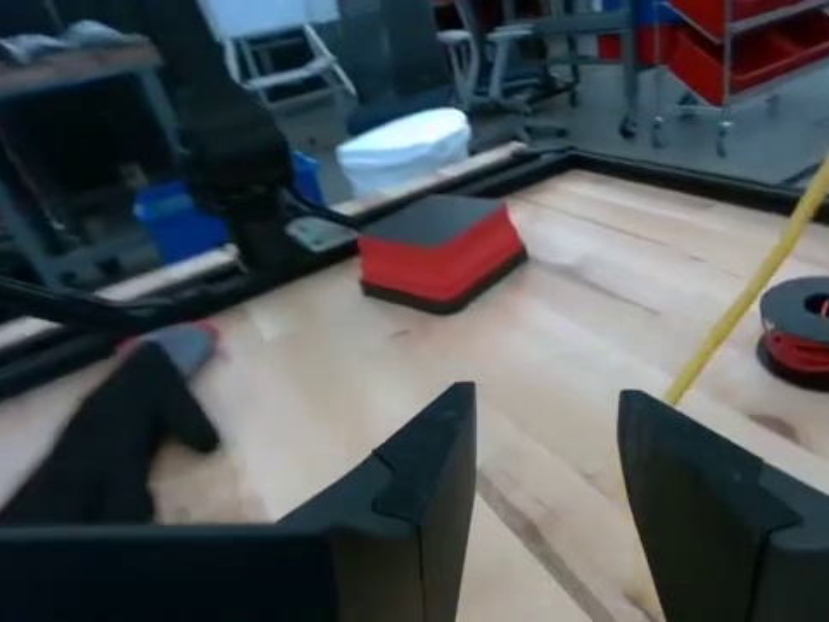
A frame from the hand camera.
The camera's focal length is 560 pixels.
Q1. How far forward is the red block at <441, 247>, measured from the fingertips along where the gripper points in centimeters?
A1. The along-axis distance from the fingertips to the red block at <441, 247> works out to 31.4 centimeters.

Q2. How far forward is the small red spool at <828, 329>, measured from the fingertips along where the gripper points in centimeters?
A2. The along-axis distance from the fingertips to the small red spool at <828, 329> works out to 16.7 centimeters.

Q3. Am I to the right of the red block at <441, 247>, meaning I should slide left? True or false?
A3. true

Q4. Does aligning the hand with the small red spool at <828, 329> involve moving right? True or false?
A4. true

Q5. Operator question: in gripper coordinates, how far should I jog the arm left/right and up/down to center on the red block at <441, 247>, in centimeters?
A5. To center the red block at <441, 247> on the tool axis, the gripper moves 5.4 centimeters to the left and 4.5 centimeters down.

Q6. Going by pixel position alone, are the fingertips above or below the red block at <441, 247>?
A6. The fingertips appear below the red block at <441, 247> in the shot.

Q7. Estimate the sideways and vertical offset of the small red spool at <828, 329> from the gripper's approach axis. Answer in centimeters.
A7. To line the gripper up with the small red spool at <828, 329> in its own frame, it should move 15.6 centimeters to the right and 5.0 centimeters down.

